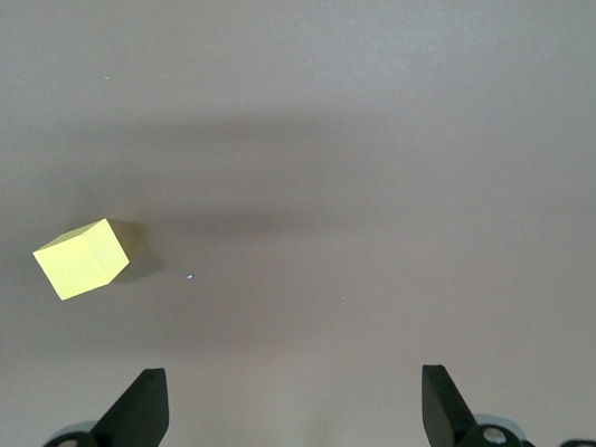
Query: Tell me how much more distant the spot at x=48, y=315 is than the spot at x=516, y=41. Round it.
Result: 0.13 m.
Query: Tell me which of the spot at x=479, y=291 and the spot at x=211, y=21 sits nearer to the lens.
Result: The spot at x=211, y=21.
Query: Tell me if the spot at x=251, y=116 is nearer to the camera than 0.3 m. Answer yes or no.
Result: No.
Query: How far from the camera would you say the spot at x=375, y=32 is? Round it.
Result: 0.45 m.
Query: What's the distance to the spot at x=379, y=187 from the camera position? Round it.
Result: 0.51 m.
